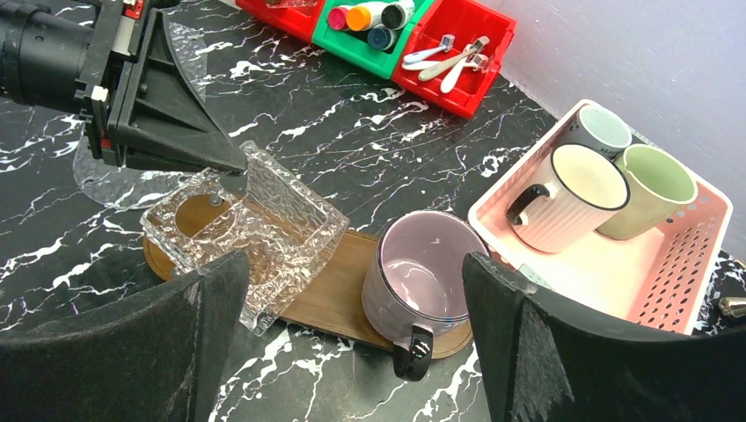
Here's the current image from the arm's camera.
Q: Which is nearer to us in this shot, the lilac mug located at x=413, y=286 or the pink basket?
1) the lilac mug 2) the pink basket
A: 1)
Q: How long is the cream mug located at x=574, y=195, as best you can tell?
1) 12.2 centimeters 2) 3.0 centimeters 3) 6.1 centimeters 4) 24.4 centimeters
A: 1)
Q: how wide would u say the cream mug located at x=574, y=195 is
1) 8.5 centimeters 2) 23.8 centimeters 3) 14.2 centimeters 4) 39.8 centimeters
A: 1)
